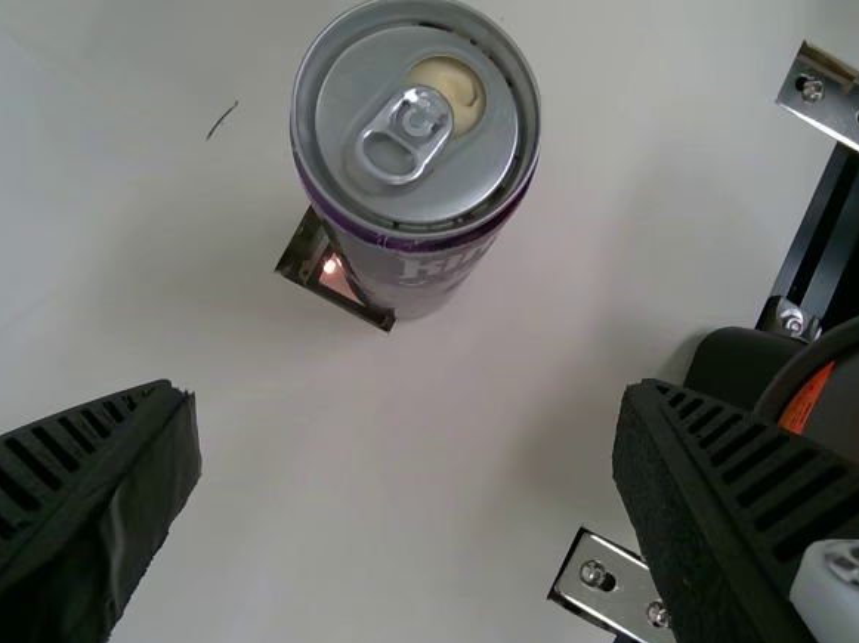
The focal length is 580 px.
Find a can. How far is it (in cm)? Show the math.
Position in the image: (414, 118)
Endpoints: (309, 198), (537, 91)
Span in the image = √((537 - 309)² + (198 - 91)²) = 252 px
Real span ≈ 5.7 cm
Distance from the camera = focal length · real span / span in the image = 580 · 5.7 / 252 = 13.1 cm
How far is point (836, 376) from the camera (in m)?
0.208
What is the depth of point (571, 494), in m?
0.277
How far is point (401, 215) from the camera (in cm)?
12.8
